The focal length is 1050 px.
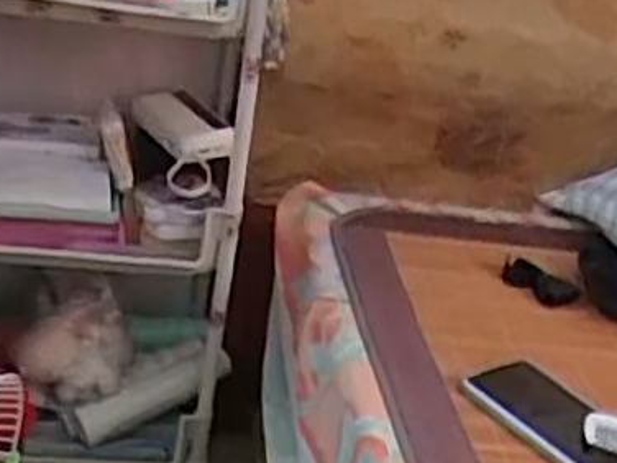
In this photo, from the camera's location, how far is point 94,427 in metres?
1.134

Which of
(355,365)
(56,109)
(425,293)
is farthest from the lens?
(56,109)

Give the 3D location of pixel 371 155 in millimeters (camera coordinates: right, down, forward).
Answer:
(70, -86, 1191)

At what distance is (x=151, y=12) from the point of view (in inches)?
35.22

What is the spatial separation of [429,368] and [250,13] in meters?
0.354

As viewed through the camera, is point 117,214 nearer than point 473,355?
No

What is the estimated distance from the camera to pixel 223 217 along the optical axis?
1.023 m

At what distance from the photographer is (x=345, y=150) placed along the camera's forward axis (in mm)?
1174

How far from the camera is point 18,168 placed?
1036mm

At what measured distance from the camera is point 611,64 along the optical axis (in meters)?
1.135

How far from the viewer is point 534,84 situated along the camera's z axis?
1142 mm

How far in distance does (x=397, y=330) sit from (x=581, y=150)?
39.4cm

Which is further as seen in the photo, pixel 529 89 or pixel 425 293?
pixel 529 89

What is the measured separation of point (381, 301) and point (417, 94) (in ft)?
0.948

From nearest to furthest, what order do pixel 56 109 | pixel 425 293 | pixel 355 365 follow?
pixel 355 365, pixel 425 293, pixel 56 109

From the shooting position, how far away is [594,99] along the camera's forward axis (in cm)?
115.6

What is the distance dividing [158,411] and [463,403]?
1.404 ft

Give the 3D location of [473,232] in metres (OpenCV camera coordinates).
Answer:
(0.172, 0.000, 1.121)

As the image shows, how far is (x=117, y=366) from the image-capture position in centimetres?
112.7

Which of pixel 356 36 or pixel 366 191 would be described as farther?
pixel 366 191

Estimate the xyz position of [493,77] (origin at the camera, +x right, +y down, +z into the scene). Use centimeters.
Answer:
(19.5, -16.4, 113.2)

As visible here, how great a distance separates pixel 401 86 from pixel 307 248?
0.759 feet

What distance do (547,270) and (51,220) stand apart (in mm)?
492
